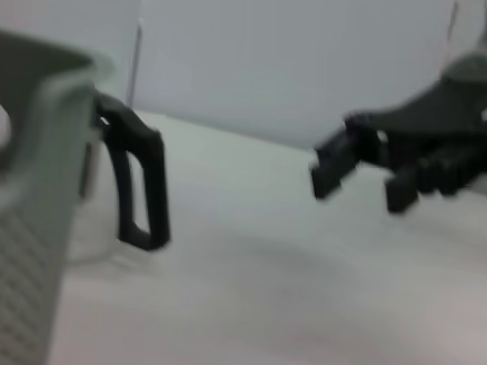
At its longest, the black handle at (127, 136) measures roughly 10.9cm.
